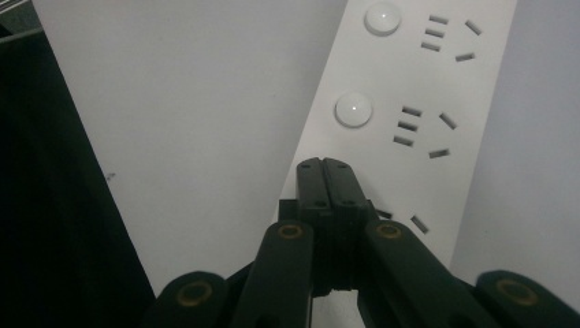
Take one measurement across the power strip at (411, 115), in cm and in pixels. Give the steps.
Real span ≈ 6.6 cm
Endpoints: (317, 91), (482, 133)
Span in pixels = √((482 − 317)² + (133 − 91)²) = 170 px
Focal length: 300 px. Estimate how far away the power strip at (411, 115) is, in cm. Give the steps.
Distance from the camera = focal length × real span ÷ span in pixels = 300 × 6.6 ÷ 170 = 11.6 cm
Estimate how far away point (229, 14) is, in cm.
16.6
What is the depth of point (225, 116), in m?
0.156
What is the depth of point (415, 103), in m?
0.119
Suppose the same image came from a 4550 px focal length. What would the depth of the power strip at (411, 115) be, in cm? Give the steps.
Distance from the camera = focal length × real span ÷ span in pixels = 4550 × 6.6 ÷ 170 = 176.6 cm
